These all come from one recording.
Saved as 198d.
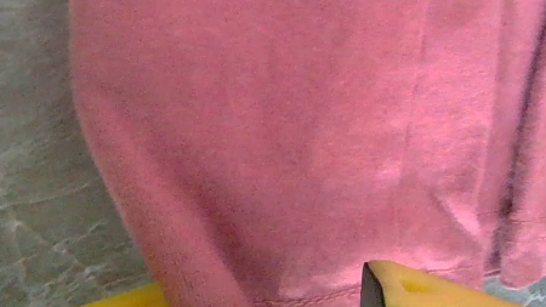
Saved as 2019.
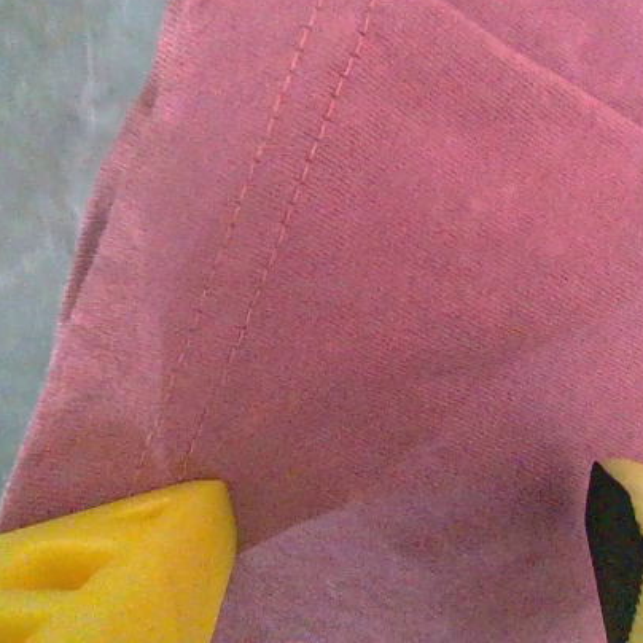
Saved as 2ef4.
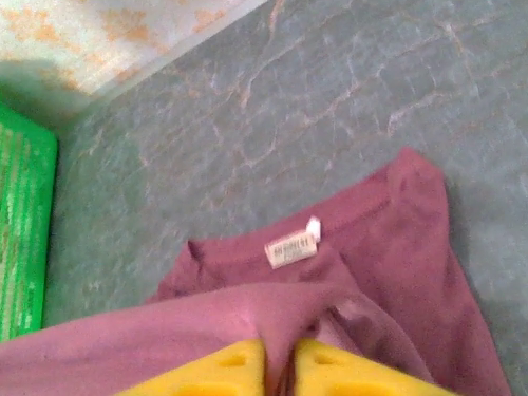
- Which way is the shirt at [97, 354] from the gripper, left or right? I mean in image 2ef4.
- Left.
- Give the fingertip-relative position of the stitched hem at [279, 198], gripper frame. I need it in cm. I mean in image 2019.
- 1.8 cm to the left, 4.1 cm up, 1.5 cm forward.
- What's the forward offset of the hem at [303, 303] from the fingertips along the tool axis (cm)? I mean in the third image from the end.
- 1.0 cm.
